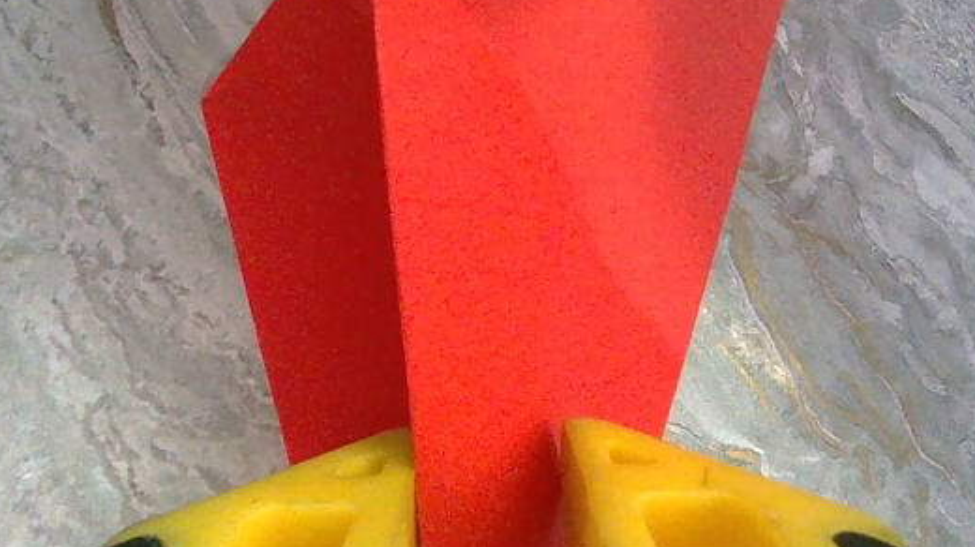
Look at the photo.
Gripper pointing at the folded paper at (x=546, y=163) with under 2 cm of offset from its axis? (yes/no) no
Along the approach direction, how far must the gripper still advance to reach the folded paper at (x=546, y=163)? 1.7 cm
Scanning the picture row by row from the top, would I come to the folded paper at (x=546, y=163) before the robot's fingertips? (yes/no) yes
